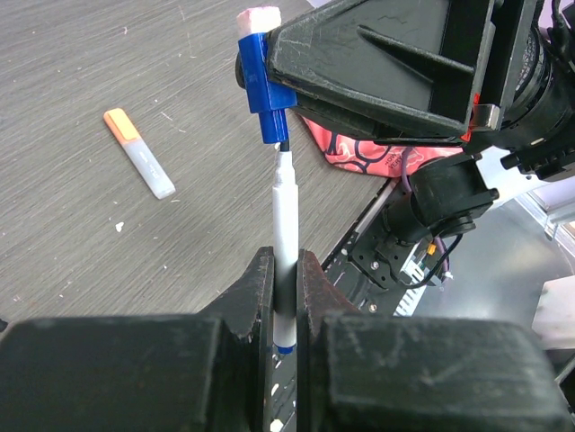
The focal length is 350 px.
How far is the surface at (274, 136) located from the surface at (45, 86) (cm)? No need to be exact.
Estimated: 40 centimetres.
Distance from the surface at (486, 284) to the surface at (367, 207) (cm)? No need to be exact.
Around 23 centimetres.
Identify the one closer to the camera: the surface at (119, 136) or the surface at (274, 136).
The nearer one is the surface at (274, 136).
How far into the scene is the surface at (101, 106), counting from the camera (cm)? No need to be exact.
40 centimetres or so.
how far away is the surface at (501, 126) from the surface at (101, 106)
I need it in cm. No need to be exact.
roughly 40 centimetres
